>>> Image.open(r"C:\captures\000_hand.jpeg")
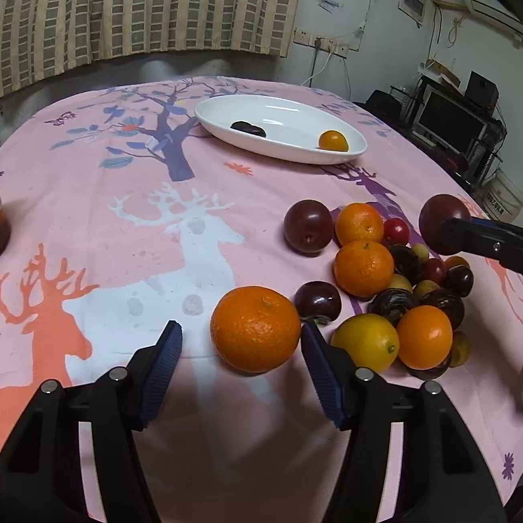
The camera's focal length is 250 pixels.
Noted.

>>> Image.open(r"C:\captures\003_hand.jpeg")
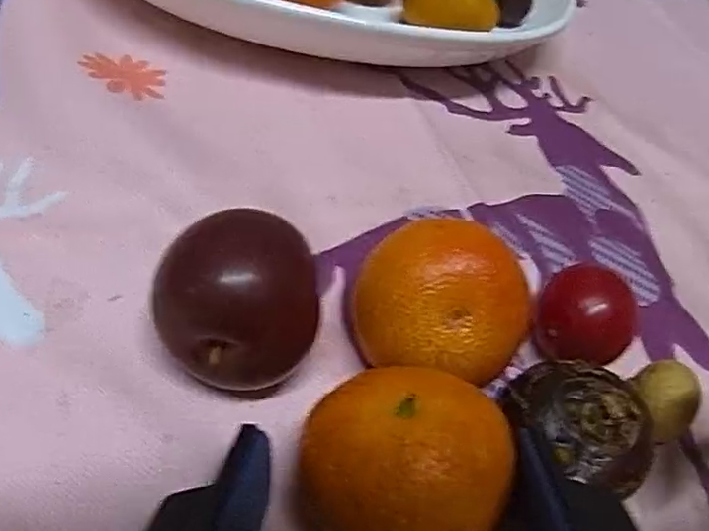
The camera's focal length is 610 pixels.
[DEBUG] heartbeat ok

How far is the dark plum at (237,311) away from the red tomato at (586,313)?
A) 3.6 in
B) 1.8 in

A) 3.6 in

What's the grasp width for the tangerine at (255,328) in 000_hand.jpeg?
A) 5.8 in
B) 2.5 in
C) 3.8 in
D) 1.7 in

D) 1.7 in

